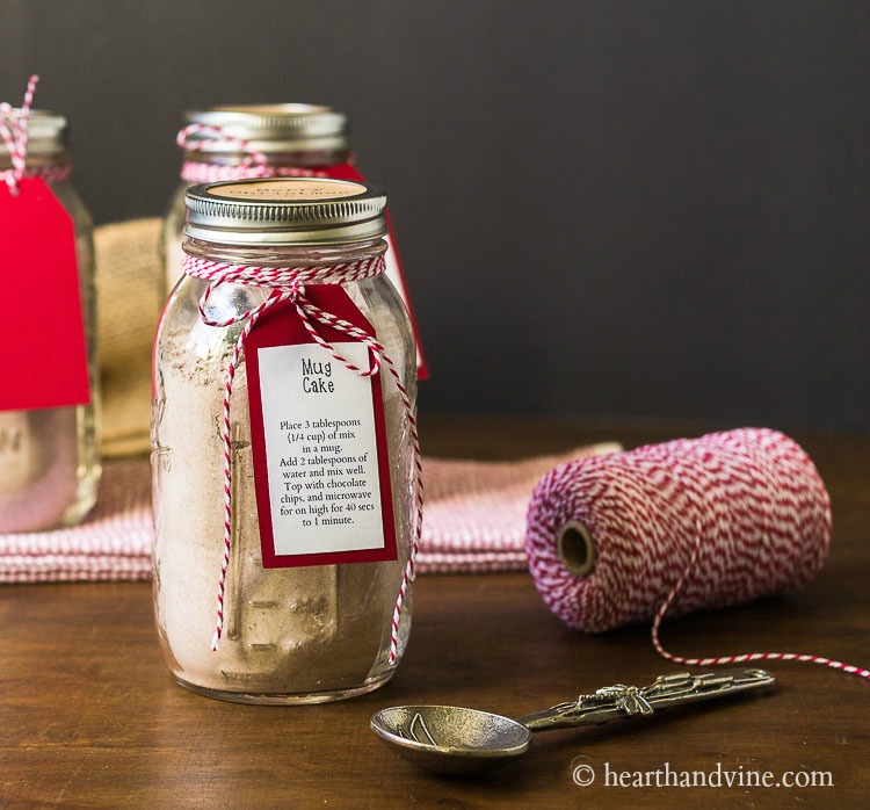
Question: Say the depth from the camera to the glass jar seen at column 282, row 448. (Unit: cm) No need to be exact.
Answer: Around 69cm.

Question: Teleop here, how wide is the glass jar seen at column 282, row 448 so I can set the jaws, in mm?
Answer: Approximately 90mm.

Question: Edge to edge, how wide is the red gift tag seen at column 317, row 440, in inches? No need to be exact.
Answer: Just about 2in.

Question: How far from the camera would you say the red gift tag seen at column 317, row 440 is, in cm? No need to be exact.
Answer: Roughly 69cm.

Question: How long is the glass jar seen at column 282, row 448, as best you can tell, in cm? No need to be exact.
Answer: Somewhere around 18cm.

